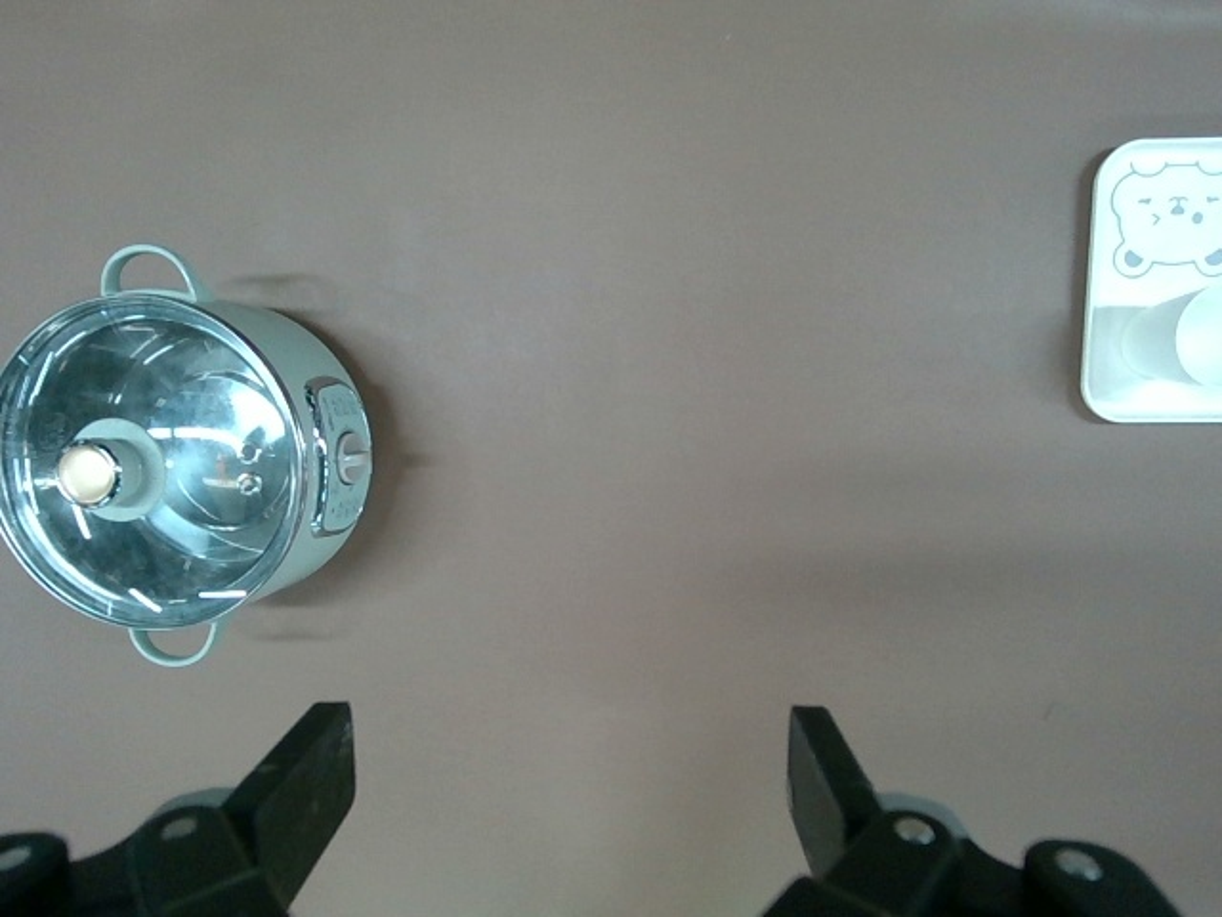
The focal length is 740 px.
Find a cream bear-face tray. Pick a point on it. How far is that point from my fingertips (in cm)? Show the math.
Where the fingertips would meet: at (570, 746), depth ≈ 16.4 cm
Cream bear-face tray: at (1152, 344), depth ≈ 56.2 cm
Forward = object depth − fingertip depth = 56.2 − 16.4 = 39.8 cm
Right of the fingertips ≈ 42.1 cm
Down from the fingertips ≈ -15.6 cm
Total distance = √(forward² + right² + down²) = √(39.8² + 42.1² + (-15.6)²) = 60.0 cm
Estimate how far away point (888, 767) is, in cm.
65.2
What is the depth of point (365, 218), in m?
0.629
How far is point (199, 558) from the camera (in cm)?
58.1
